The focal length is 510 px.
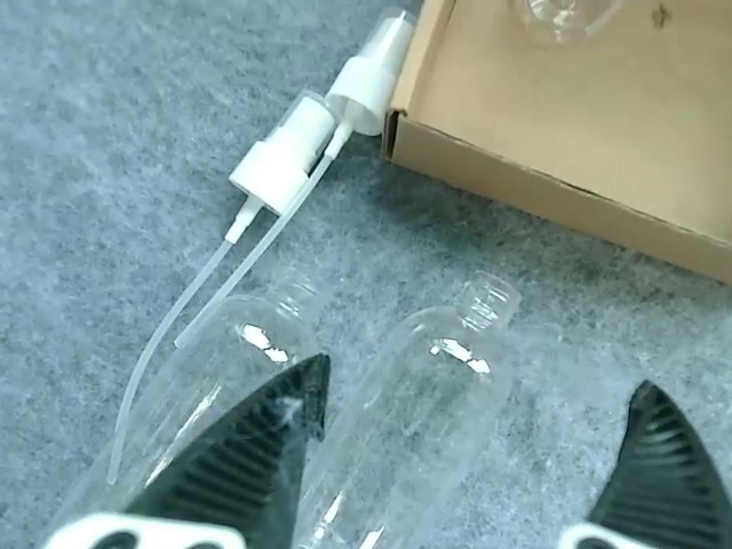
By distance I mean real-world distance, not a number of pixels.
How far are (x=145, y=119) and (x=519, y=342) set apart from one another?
159 millimetres

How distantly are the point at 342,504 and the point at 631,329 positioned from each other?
0.393ft

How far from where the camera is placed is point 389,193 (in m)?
0.19

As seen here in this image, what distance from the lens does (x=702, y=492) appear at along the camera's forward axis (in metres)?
0.08

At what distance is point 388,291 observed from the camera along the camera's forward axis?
0.19 meters

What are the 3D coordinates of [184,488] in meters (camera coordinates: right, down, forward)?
(-0.031, 0.034, 0.082)

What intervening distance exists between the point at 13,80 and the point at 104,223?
2.61 inches

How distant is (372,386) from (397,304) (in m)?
0.03

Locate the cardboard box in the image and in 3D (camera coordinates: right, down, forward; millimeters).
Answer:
[549, 195], at (54, -25, 162)

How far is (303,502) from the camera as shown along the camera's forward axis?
178 mm

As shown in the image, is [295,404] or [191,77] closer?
[295,404]

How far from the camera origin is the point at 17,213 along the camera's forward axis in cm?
18.6

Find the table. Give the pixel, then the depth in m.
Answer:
(104, 138), 0.190 m

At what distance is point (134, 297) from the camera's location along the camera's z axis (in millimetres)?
184

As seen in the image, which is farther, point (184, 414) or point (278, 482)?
point (184, 414)

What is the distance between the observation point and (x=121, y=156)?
0.19 m

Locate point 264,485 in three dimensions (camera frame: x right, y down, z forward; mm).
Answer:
(-20, 36, 89)

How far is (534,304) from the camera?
0.19 metres
